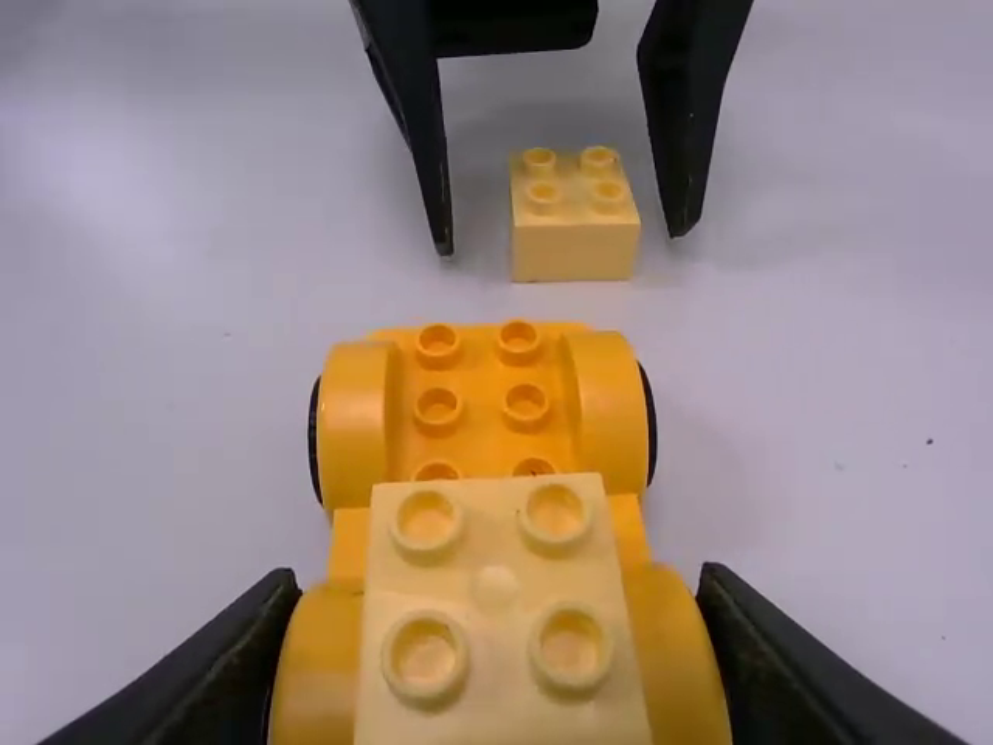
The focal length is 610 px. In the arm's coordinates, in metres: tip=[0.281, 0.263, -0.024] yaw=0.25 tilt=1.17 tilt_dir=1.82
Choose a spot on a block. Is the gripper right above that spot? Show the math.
Block: pixel (577, 224)
Where the gripper would land: (502, 602)
Offset right in the picture ≈ 0.019 m
Offset up in the picture ≈ 0.094 m
Picture right, in the arm's axes = (cos(yaw), sin(yaw)) = (cos(0.25), sin(0.25)) = (0.969, 0.247)
Picture up, in the arm's axes = (-sin(yaw), cos(yaw)) = (-0.247, 0.969)
Move = offset right × picture right + offset up × picture up = 0.019 × (0.969, 0.247) + 0.094 × (-0.247, 0.969) = (-0.005, 0.096) m
Goal = tip + move = (0.281, 0.263) + (-0.005, 0.096) = (0.276, 0.359) m
Length of the move = √((-0.005)² + 0.096²) = 0.096 m
Lined up (within 0.02 m)? 0.096 ≥ 0.02, so no
